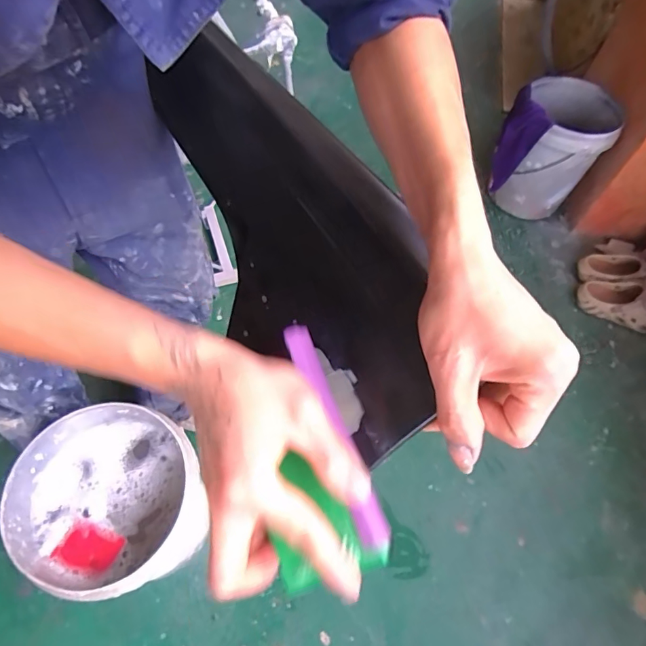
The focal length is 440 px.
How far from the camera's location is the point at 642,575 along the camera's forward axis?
3.123 ft

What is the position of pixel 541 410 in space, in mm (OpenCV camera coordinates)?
(112, 45, 224)

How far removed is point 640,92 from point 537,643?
1.384 meters

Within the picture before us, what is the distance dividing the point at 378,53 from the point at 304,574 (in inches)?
14.13

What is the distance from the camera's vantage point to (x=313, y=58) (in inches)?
27.48

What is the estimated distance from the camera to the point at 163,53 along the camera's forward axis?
263 millimetres

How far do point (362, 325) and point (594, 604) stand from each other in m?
1.029

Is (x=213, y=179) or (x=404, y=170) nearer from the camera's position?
(x=404, y=170)

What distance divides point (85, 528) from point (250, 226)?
2.103 feet

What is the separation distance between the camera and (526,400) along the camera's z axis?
225 mm

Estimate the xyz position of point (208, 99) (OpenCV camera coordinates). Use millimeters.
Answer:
(-110, -215, 419)

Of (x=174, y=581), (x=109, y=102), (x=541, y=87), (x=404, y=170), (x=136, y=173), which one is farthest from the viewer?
(x=541, y=87)

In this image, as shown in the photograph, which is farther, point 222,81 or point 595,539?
point 595,539

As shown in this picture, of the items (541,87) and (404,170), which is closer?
(404,170)

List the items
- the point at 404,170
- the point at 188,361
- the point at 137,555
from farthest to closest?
the point at 137,555 → the point at 404,170 → the point at 188,361

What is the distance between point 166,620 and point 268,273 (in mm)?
855

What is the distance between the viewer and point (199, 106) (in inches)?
16.72

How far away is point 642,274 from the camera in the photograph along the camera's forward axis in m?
1.289

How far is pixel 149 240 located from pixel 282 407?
1.535 feet

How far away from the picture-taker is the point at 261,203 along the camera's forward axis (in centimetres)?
38.2

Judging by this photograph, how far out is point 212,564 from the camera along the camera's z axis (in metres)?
0.247

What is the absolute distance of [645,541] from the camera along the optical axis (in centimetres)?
97.9

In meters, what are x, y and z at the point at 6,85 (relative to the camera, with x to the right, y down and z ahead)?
(-0.267, -0.201, 0.367)
